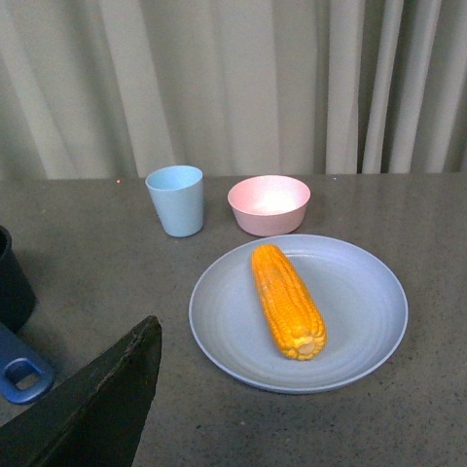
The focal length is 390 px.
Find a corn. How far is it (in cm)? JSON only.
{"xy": [295, 321], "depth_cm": 35.0}
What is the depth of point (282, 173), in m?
0.725
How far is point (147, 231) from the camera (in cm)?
57.0
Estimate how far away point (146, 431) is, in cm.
31.6
